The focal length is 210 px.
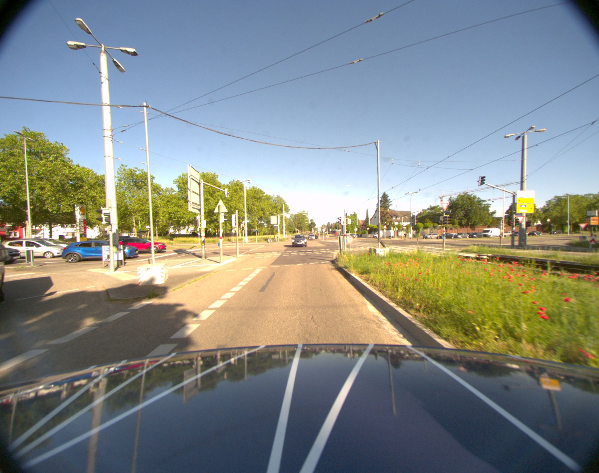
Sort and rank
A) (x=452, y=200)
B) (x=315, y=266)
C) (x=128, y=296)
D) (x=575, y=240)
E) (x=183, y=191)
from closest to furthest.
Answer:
(x=128, y=296), (x=315, y=266), (x=575, y=240), (x=183, y=191), (x=452, y=200)

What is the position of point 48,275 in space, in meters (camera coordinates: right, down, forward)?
(-12.94, 1.86, 10.79)

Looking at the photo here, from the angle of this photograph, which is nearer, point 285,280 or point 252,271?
point 285,280

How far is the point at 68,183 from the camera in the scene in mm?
30382

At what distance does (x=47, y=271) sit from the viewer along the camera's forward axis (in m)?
11.8

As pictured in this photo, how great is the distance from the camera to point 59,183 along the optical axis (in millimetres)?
28159

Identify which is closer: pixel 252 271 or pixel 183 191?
pixel 252 271

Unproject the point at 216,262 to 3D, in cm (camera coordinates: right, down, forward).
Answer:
(-550, 155, 1370)

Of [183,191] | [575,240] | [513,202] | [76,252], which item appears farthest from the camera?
[183,191]

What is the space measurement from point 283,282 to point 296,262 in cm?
540

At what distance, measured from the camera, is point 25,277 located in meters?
10.4

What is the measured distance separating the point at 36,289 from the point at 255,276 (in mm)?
7893

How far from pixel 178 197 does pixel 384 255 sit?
6659 centimetres

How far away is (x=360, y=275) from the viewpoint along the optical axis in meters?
7.51

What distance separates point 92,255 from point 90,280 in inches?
334

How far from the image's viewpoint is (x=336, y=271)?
31.1ft

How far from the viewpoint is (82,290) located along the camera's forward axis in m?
7.44

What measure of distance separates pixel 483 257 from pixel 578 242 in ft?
91.6

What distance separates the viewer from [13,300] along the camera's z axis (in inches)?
253

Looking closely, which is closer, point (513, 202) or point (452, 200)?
point (513, 202)

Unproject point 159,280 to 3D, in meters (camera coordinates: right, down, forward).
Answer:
(-4.72, 1.40, 7.04)

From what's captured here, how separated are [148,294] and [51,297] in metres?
4.15

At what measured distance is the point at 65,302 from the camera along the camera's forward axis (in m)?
6.04
